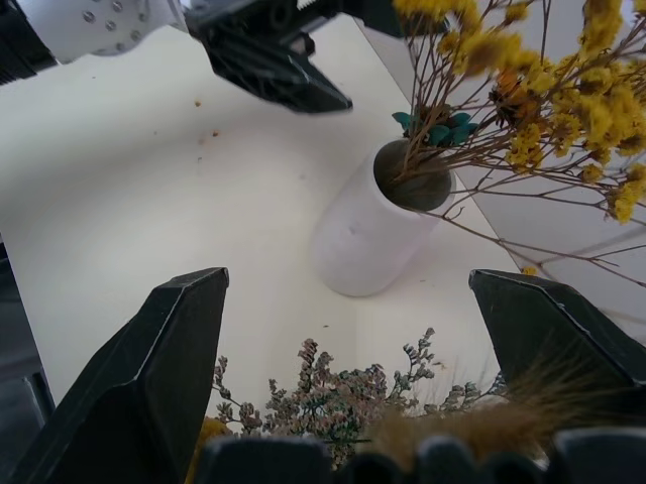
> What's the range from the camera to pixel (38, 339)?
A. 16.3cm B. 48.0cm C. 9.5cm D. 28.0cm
D
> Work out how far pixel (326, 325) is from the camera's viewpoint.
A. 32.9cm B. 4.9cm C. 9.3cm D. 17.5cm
A
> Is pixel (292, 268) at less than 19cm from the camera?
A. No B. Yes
A
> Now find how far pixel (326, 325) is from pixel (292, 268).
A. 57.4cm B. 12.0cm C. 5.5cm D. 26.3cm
C
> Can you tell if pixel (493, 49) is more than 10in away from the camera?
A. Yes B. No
B
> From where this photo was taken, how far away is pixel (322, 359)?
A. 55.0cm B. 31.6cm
B
